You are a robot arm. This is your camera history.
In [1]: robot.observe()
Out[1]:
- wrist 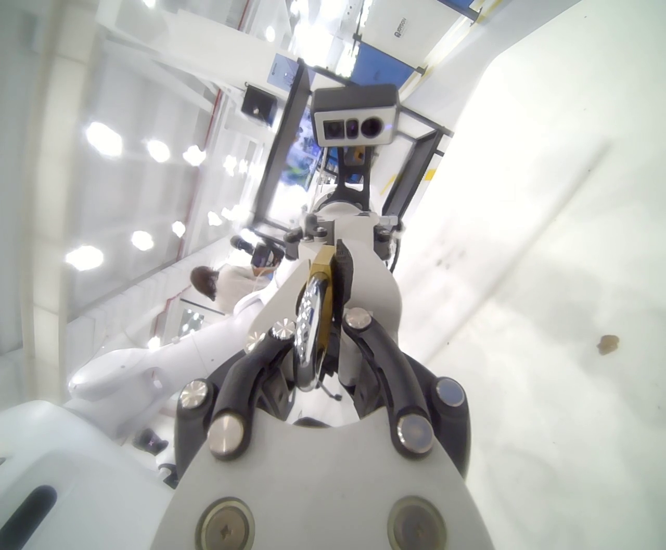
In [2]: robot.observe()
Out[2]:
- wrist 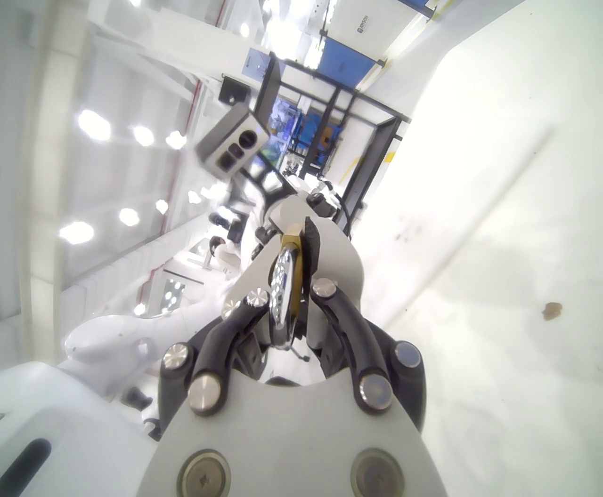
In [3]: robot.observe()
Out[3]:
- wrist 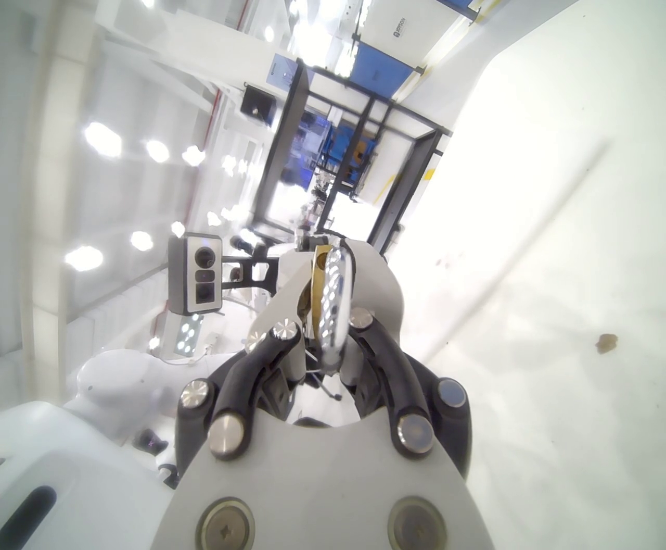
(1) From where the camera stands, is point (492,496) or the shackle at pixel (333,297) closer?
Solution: The shackle at pixel (333,297).
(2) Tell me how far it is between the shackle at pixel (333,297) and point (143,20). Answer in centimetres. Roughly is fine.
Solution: About 489 cm.
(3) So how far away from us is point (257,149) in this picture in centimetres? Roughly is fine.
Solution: About 510 cm.
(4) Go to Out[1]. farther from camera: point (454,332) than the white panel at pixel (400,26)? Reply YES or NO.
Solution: NO.
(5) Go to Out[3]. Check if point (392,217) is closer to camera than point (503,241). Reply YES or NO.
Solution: NO.
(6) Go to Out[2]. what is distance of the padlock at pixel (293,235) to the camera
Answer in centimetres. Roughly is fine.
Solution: About 12 cm.
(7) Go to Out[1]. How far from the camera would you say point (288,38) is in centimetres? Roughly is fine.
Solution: About 400 cm.
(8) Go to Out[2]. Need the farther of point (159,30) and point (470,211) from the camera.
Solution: Point (159,30).
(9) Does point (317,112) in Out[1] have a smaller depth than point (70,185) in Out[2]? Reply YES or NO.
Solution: YES.
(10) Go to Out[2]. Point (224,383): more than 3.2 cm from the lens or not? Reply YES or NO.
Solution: YES.
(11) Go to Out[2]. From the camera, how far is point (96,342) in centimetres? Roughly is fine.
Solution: About 37 cm.
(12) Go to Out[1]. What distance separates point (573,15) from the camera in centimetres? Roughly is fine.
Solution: About 27 cm.
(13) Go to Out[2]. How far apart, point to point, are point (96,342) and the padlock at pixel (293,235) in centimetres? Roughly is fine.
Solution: About 46 cm.
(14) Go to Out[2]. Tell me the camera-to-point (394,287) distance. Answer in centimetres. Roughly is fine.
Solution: About 34 cm.
